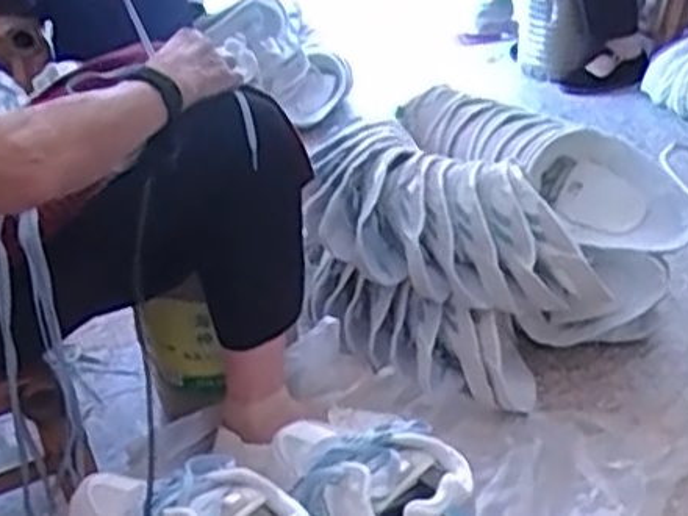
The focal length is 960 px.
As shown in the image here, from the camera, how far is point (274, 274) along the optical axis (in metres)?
1.153

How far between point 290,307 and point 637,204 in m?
0.522

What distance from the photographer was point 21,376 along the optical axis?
99.3 centimetres

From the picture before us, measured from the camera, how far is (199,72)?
1.001 m

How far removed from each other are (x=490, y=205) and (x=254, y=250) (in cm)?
34.1

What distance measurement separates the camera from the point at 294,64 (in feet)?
7.470

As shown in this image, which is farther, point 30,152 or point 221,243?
point 221,243

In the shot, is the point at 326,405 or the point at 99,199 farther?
the point at 326,405

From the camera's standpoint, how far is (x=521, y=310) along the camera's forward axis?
51.87 inches

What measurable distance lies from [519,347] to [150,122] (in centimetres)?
72.7

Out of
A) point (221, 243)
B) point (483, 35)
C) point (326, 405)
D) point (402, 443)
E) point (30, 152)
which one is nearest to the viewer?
point (30, 152)

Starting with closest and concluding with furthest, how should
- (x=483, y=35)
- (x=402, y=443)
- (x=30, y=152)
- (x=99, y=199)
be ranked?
(x=30, y=152)
(x=402, y=443)
(x=99, y=199)
(x=483, y=35)

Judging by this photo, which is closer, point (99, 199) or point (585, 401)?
point (99, 199)

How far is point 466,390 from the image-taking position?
1330mm

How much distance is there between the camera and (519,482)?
1.125 metres

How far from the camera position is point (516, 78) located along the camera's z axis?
2.612 m

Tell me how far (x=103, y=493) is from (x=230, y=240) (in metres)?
0.356

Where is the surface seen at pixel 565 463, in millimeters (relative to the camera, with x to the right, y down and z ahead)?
(266, 247, 1156)

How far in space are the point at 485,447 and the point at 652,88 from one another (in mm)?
1350

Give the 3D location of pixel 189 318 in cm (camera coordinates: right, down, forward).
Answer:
(-18.6, 7.3, 115.2)

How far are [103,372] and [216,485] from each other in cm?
60.9

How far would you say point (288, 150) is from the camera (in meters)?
1.069

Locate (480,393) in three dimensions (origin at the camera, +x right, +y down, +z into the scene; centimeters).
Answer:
(18.3, 18.2, 128.9)
